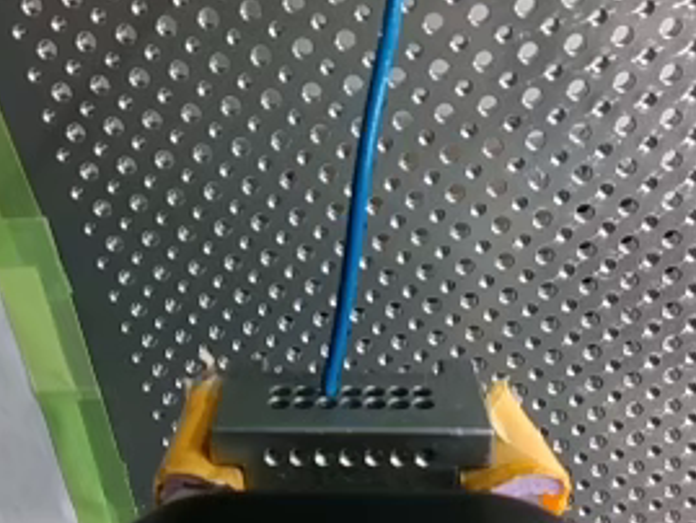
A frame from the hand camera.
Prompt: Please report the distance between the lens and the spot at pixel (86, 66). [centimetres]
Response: roughly 37.3 centimetres

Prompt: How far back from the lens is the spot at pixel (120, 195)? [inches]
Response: roughly 15.7 inches

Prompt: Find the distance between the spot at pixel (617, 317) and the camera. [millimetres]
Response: roughly 406 millimetres

